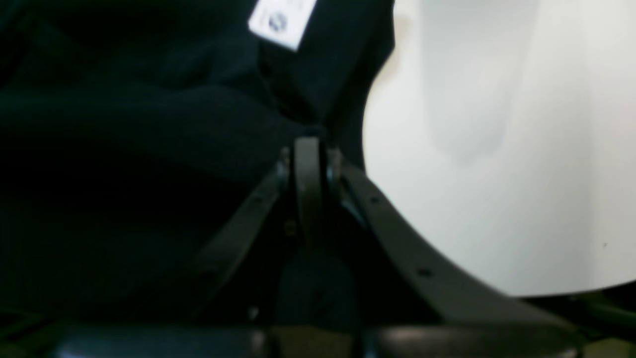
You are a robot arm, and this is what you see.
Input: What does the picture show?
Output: A gripper's dark fingers reach over a crumpled piece of dark fabric with a small pale tag, lying on a pale, smooth surface.
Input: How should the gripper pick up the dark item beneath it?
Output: Pinch a raised fold gently between the fingers and lift slowly so it doesn't slip.
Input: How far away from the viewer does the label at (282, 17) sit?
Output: approx. 16.5 cm
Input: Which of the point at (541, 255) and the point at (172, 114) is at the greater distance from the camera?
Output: the point at (541, 255)
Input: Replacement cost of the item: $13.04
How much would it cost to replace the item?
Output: Replacing the item would cost $13.04.
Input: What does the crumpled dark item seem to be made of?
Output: Soft woven or knitted fabric
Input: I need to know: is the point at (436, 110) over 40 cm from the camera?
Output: no
